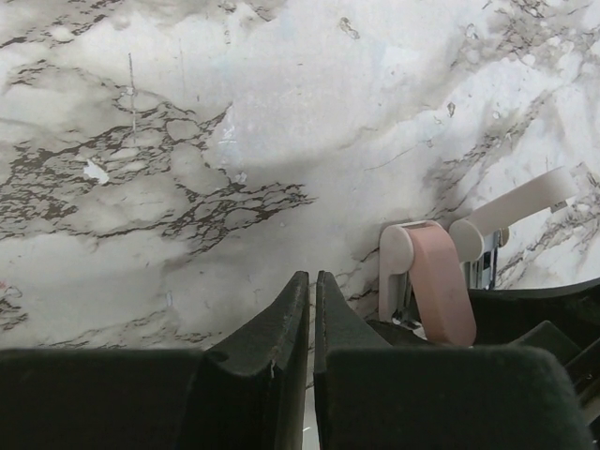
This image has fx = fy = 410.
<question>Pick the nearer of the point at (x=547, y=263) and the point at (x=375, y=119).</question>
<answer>the point at (x=375, y=119)</answer>
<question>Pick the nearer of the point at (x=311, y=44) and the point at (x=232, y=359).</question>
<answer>the point at (x=232, y=359)</answer>
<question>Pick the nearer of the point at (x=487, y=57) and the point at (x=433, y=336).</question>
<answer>the point at (x=433, y=336)</answer>
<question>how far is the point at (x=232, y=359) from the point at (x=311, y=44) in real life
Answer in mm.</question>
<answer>around 155 millimeters</answer>
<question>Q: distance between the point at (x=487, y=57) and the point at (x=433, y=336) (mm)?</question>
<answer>around 168 millimeters</answer>
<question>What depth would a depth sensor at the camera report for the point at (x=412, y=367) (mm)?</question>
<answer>around 32 millimeters</answer>
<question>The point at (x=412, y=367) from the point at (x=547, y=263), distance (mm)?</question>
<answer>around 332 millimeters</answer>
